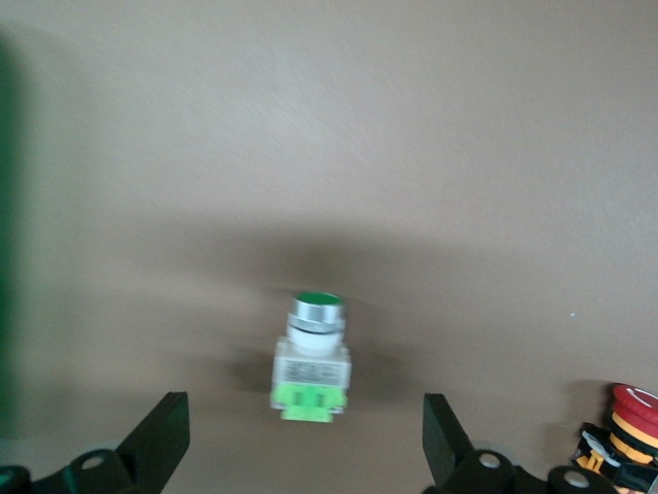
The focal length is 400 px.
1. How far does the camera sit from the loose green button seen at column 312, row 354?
8.4 inches
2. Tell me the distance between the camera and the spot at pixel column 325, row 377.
8.3 inches
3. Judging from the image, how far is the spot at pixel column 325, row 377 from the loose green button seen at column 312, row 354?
0.5 inches
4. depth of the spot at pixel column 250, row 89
8.1 inches
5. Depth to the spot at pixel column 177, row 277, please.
8.6 inches
